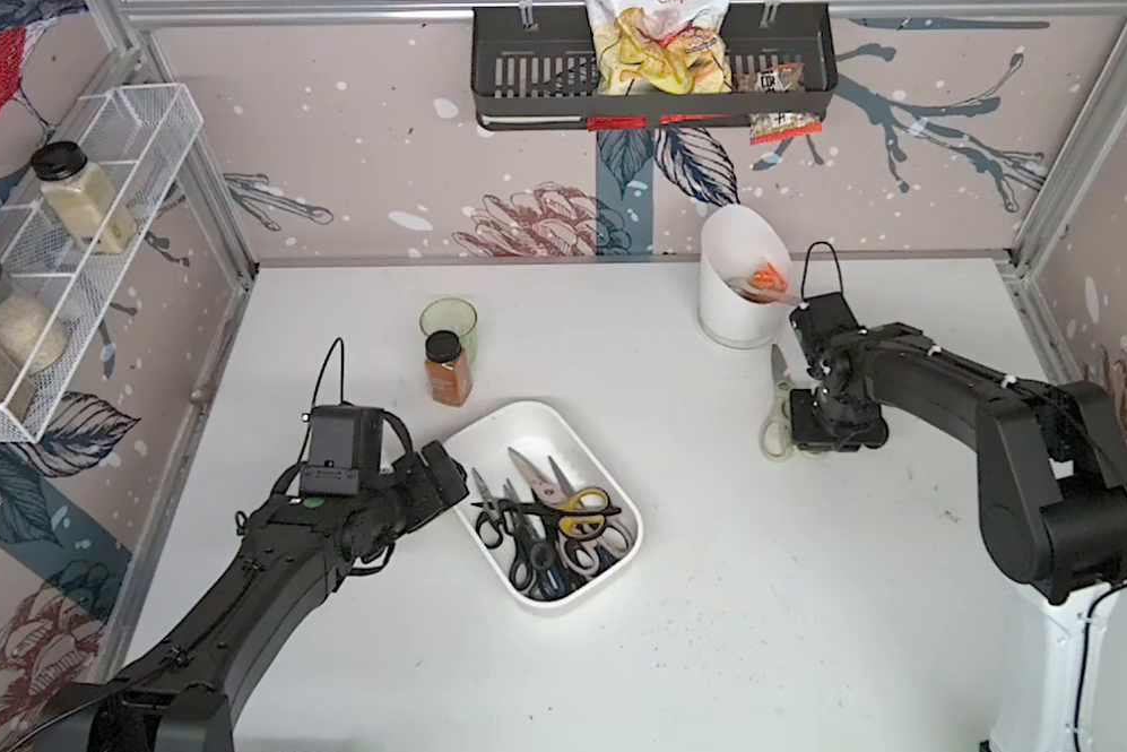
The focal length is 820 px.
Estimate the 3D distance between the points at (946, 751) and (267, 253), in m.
1.102
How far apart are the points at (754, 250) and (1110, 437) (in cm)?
56.3
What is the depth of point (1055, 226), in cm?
120.9
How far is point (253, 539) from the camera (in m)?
0.596
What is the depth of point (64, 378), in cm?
70.3
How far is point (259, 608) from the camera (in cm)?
52.6
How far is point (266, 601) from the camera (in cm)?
53.4
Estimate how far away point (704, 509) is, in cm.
97.1
